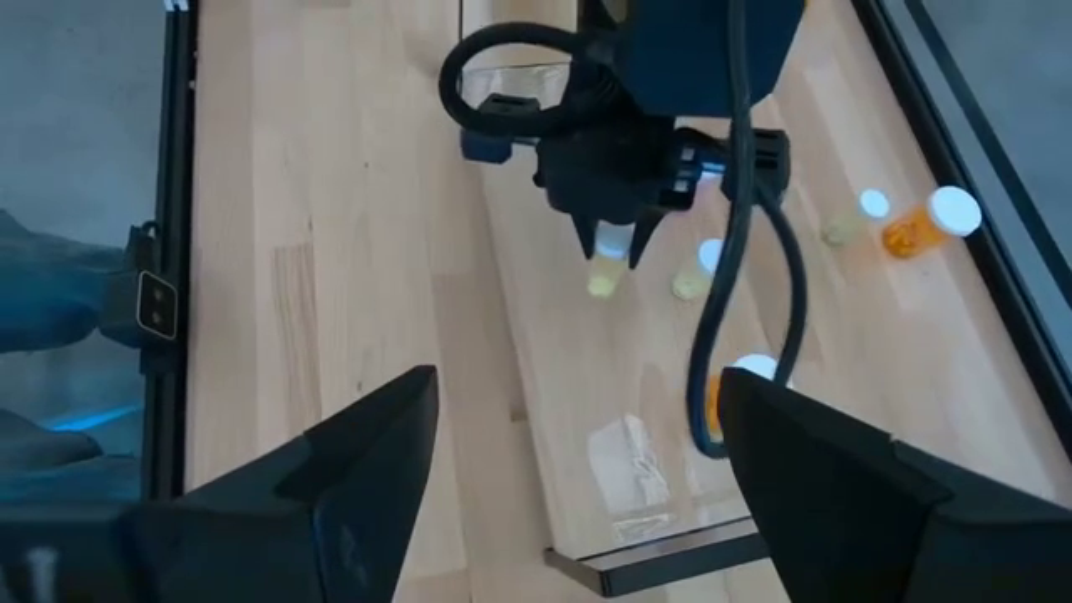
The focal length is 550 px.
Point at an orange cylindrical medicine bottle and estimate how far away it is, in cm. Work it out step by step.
Location: (943, 220)
Endpoints: (918, 206), (943, 241)
Span in pixels = √((943 − 918)² + (241 − 206)²) = 43 px
Real span ≈ 3.8 cm
Depth = focal length × real span ÷ span in pixels = 550 × 3.8 ÷ 43 = 48.6 cm
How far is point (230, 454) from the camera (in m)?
0.40
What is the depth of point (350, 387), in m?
0.42
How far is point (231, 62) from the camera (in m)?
0.51
